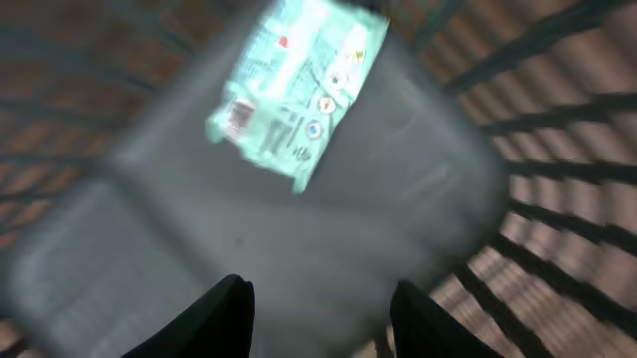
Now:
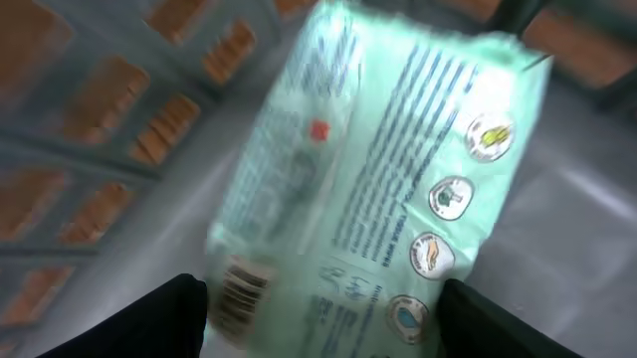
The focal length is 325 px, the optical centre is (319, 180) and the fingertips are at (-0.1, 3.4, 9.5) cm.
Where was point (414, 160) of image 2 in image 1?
[324, 61]
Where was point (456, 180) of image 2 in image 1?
[341, 72]
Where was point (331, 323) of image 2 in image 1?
[280, 131]
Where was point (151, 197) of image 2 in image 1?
[191, 67]
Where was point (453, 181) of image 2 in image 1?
[339, 73]
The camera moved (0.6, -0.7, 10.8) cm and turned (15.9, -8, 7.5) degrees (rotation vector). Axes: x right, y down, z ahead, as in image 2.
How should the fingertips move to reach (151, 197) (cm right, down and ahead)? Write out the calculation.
In image 1: (191, 67)
Lens distortion: small
With the camera's turn undone = (191, 67) rotated by (-15.9, 8, -7.5) degrees = (239, 177)
Shift in x = 239 − 151 = 88 px
Pixels from centre = 239 − 319 = -80 px
Depth = (focal length × move right − pixels from centre × move ahead) ÷ shift = (325 × 0.6 − (-80) × 10.8) ÷ 88 = (195 − (-864)) ÷ 88 = 1059 ÷ 88 = 12.0 cm
Right of the camera = (x − centre x) × depth ÷ focal length = (151 − 319) × 12.0 ÷ 325 = -6.2 cm
Down from the camera = (y − centre y) × depth ÷ focal length = (197 − 180) × 12.0 ÷ 325 = 0.6 cm
From the fingertips = (right, down, depth) − fingertips = (-6.2, 0.6, 12.0) − (-0.1, 3.4, 9.5) = (-6.1, -2.8, 2.5) cm
Between the fingers? no
